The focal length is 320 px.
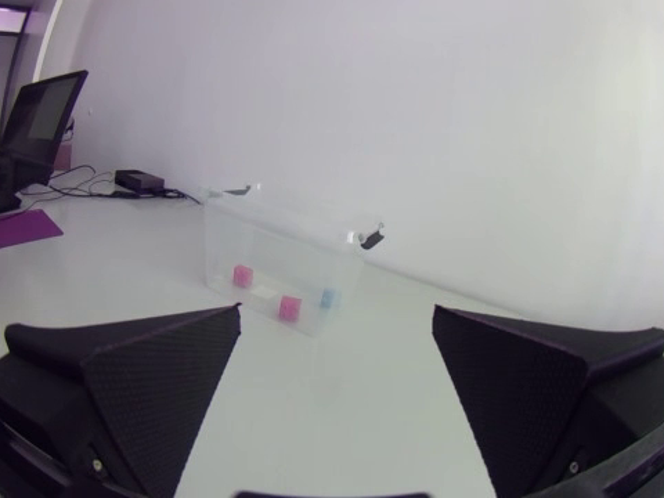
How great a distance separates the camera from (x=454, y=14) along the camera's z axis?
61.2cm

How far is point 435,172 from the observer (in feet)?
2.428

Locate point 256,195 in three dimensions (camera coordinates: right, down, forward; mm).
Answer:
(-149, -104, 605)

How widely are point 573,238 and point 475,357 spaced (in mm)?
789

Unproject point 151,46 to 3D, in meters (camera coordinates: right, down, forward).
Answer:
(-0.855, -0.929, 1.062)

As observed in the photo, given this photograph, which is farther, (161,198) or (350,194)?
(161,198)

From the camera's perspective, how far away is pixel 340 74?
2.552 ft

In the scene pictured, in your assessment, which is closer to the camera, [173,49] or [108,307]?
[108,307]

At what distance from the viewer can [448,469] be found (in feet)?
0.848

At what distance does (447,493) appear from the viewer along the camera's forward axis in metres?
0.228

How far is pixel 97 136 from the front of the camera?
1.334 metres

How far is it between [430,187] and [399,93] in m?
0.260

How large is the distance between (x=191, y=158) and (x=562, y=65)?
1.236 meters

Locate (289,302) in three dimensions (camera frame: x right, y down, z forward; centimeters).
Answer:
(-6.4, 8.1, 47.0)

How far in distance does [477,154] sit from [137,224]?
894mm

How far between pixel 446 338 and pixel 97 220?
0.888m

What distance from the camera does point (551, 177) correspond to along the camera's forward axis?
61.8cm

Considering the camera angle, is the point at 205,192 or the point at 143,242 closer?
the point at 205,192

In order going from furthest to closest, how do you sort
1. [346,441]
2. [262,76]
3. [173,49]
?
[173,49], [262,76], [346,441]

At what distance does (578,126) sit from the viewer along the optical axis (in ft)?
1.819

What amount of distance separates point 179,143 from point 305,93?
1.896 feet

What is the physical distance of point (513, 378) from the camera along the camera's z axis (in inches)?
2.30

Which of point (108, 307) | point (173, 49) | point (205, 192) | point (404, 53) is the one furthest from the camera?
point (173, 49)
